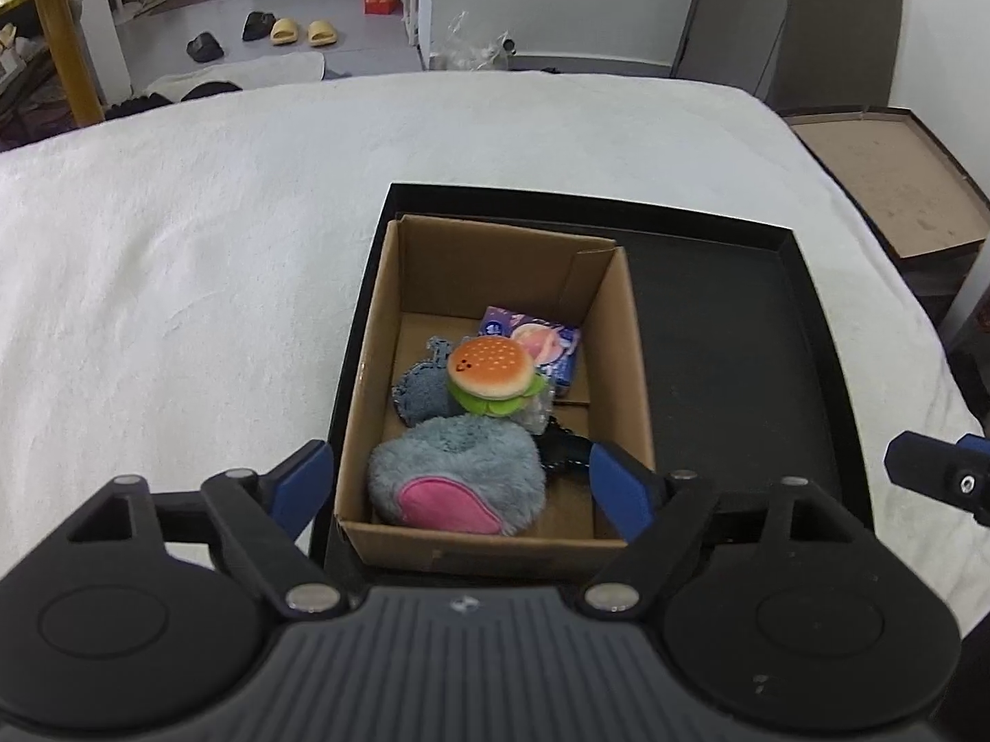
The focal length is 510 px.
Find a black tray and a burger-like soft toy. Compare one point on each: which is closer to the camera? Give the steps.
Black tray: pixel (748, 400), depth ~ 36.7 cm
Burger-like soft toy: pixel (493, 376), depth ~ 28.1 cm
Compare the depths: 28.1 < 36.7
Closer to the camera: burger-like soft toy
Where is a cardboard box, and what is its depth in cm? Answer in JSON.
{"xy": [379, 1], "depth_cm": 178.2}
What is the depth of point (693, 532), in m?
0.074
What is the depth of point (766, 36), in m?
1.102
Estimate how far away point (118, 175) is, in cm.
51.6
